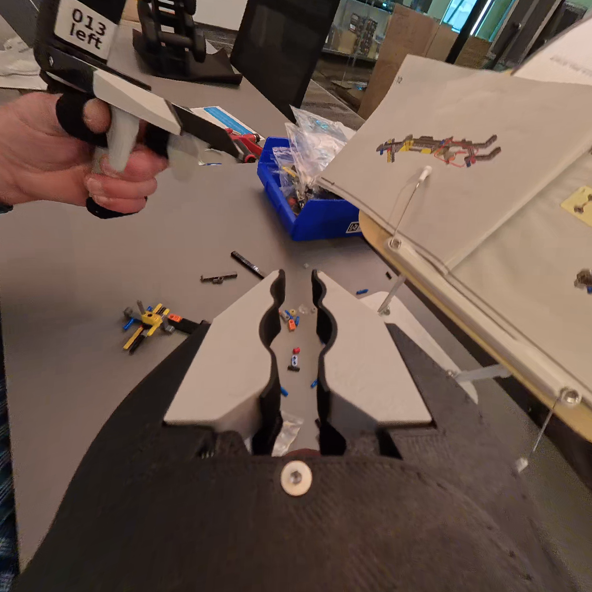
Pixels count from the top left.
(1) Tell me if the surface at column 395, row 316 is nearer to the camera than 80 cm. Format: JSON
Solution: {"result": true}
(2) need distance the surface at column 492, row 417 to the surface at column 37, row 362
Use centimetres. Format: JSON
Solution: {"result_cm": 58.9}
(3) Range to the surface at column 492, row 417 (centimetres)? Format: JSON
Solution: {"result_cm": 37.8}
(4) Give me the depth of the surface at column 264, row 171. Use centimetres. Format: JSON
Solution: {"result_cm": 54.3}
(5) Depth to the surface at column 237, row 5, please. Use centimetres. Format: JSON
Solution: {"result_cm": 379.1}
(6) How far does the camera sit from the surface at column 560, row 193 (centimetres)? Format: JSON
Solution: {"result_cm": 23.4}
